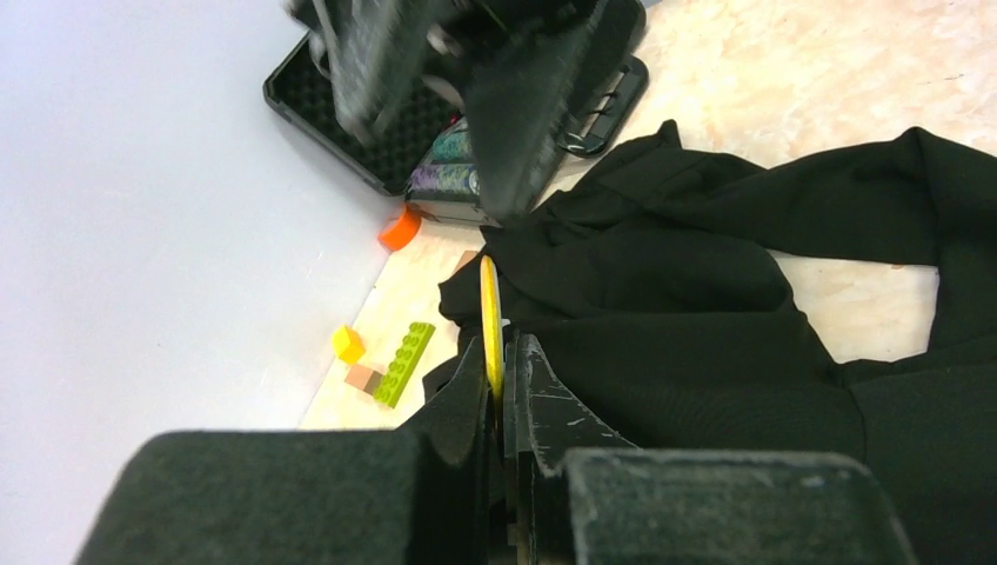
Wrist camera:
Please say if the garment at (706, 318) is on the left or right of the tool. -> right
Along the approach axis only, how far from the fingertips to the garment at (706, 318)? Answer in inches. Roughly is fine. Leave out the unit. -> 3
